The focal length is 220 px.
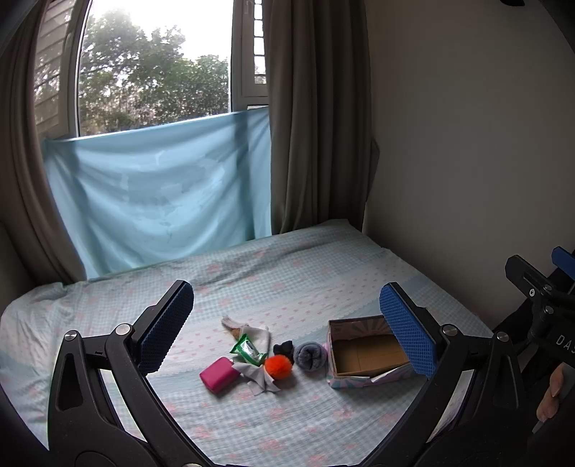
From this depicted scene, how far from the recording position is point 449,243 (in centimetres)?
78.9

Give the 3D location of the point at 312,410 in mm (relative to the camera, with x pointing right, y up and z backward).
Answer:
(60, -471, -400)

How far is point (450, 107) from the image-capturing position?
2.093 feet

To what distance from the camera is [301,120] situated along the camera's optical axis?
0.90m

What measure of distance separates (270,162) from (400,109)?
69.9 centimetres

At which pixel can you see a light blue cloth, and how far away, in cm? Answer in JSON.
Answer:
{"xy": [158, 194], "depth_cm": 96.5}

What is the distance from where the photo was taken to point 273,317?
68.5 centimetres

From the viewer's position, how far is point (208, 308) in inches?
27.62

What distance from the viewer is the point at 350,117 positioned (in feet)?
3.45

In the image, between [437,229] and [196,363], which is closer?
[196,363]

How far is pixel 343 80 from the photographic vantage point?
3.138 ft

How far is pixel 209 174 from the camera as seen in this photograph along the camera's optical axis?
1053 mm

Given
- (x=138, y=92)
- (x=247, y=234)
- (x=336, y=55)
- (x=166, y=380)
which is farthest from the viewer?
(x=247, y=234)

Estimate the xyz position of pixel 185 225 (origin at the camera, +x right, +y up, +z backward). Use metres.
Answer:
(-0.551, -0.020, -1.098)

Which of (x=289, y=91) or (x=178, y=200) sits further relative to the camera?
(x=178, y=200)

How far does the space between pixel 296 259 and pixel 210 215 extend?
53.3 centimetres

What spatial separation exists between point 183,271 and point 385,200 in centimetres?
104.7

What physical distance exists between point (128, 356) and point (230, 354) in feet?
2.03
